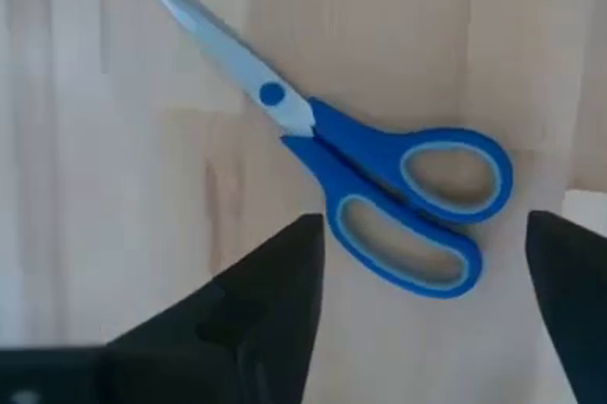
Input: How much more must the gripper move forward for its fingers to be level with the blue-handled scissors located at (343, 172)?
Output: About 0.112 m, forward only.
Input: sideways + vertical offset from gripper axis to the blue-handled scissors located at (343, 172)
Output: Move the gripper 0.024 m to the left and 0.030 m down.
